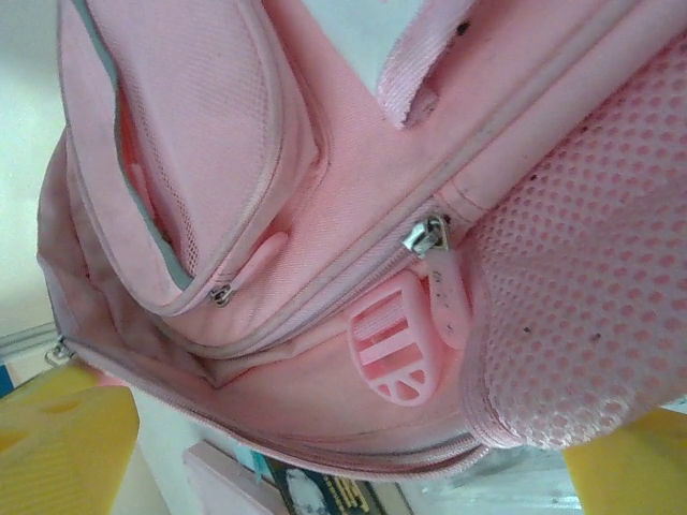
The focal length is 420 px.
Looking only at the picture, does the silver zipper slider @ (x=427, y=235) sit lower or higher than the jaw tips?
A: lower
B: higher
B
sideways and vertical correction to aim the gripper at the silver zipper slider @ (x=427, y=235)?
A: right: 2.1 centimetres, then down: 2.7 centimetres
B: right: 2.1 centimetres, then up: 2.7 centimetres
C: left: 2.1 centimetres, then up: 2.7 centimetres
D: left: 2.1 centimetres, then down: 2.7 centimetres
B
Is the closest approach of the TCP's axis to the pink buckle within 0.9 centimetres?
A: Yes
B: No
B
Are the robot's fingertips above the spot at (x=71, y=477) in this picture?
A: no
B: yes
B
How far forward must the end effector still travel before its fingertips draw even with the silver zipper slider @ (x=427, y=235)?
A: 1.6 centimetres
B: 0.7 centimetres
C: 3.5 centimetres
C
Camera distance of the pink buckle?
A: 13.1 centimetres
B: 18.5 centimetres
A
